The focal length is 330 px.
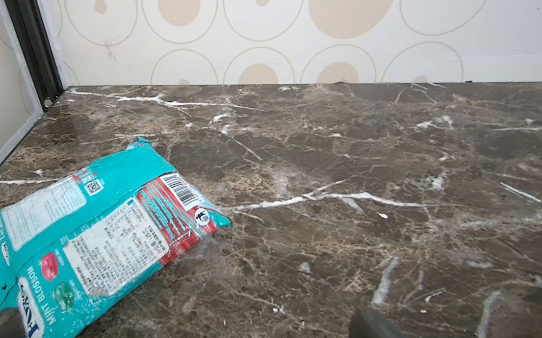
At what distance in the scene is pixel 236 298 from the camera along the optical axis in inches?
8.86

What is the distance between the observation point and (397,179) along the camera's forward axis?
330 mm

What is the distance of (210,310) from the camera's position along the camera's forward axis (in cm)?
21.6

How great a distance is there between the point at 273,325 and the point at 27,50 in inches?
17.98

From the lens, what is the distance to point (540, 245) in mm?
290

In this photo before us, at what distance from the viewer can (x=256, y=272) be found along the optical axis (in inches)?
9.49

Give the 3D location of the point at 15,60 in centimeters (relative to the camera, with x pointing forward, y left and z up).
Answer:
(38.5, 35.8, 14.3)

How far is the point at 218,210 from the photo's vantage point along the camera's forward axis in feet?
0.817

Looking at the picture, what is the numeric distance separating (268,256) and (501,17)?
0.443 metres

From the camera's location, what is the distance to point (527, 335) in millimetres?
237

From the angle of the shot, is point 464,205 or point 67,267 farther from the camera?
point 464,205

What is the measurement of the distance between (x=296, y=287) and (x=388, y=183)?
0.443ft

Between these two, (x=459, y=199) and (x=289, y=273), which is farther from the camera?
(x=459, y=199)

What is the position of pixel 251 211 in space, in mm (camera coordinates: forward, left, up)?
(281, 19, -33)

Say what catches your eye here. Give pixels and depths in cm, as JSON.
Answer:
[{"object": "teal packet", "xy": [98, 232], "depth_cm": 21.5}]

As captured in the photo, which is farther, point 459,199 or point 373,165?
point 373,165

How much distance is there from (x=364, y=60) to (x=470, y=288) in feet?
1.063

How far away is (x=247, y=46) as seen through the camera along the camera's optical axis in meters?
0.466
